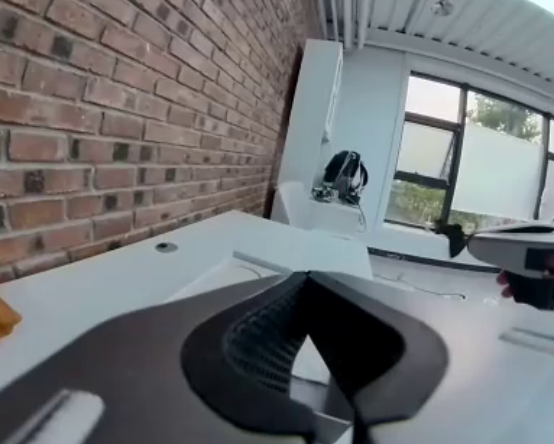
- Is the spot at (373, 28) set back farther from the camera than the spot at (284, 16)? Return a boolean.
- True
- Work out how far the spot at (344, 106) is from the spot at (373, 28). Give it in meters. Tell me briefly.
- 1.16 m or so.
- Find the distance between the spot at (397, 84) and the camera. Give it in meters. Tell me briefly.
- Approximately 2.08 m.
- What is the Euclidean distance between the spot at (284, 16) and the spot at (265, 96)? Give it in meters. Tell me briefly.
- Looks like 0.50 m.
